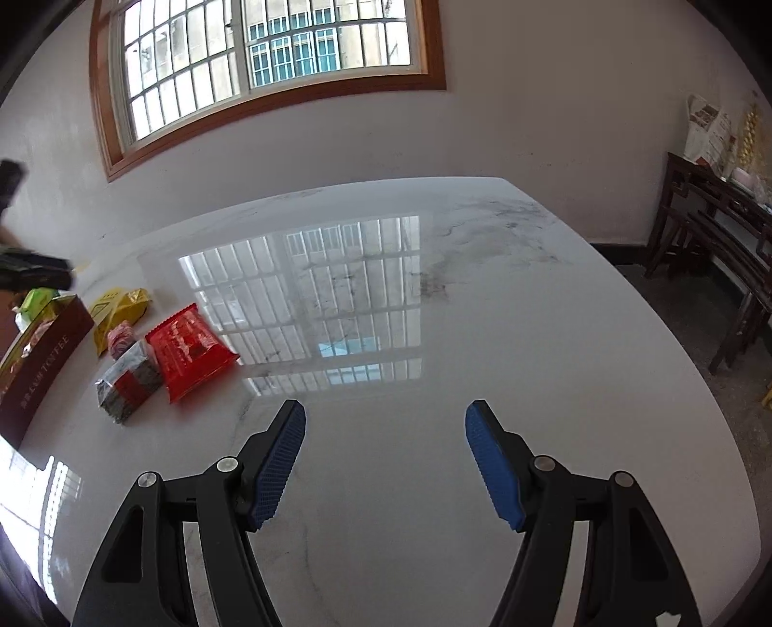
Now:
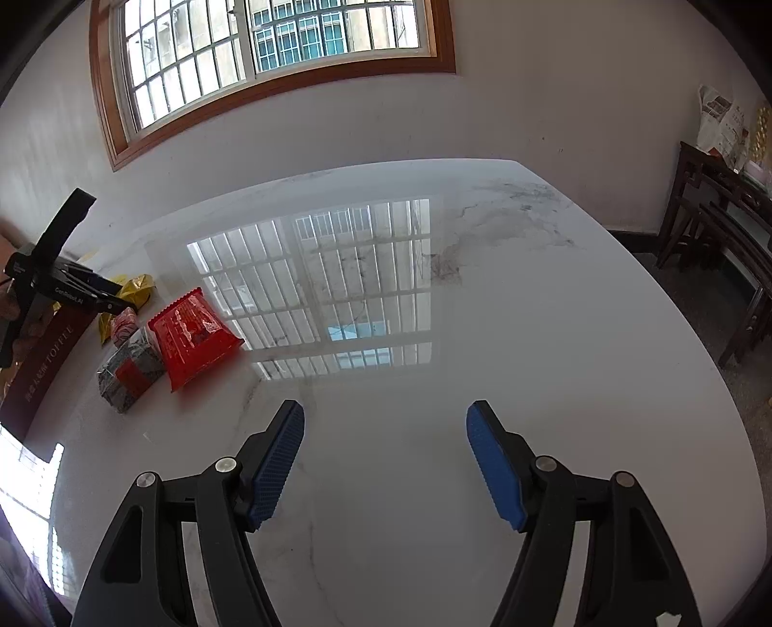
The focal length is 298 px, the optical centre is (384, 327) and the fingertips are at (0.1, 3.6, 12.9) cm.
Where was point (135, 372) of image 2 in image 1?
[134, 383]
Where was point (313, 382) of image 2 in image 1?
[305, 397]
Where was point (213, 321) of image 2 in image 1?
[208, 336]
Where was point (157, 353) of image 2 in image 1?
[154, 366]
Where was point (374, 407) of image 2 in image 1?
[365, 419]
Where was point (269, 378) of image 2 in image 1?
[260, 394]
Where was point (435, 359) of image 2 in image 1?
[426, 373]
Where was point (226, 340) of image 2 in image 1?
[222, 355]
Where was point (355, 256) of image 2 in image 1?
[345, 273]
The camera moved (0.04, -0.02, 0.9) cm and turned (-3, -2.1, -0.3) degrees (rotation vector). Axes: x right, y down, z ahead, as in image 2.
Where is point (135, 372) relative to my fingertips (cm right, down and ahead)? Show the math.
Same point in image 1: (134, 383)
Lens distortion: too large to triangulate
Depth ≈ 15.6 cm
Right of the camera ≈ -17.8 cm
Down from the camera ≈ 3.2 cm
Offset = (right, down, depth) − fingertips = (-17.8, 3.2, 15.6) − (0.1, 3.6, 12.9) = (-17.9, -0.4, 2.7) cm
Between the fingers? no
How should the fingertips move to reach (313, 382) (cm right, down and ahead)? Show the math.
Same point in image 1: (305, 397)
Lens distortion: small
With the camera's turn undone = (305, 397) rotated by (3, 2.1, 0.3) degrees = (317, 380)
Disparity in x = 317 − 313 = 4 px, too small to triangulate
Depth ≈ 16.4 cm
Right of the camera = (x − centre x) × depth / focal length = (313 − 384) × 16.4 / 298 = -3.9 cm
Down from the camera = (y − centre y) × depth / focal length = (382 − 327) × 16.4 / 298 = 3.0 cm
Offset = (right, down, depth) − fingertips = (-3.9, 3.0, 16.4) − (0.1, 3.6, 12.9) = (-4.0, -0.6, 3.5) cm
Between the fingers? no
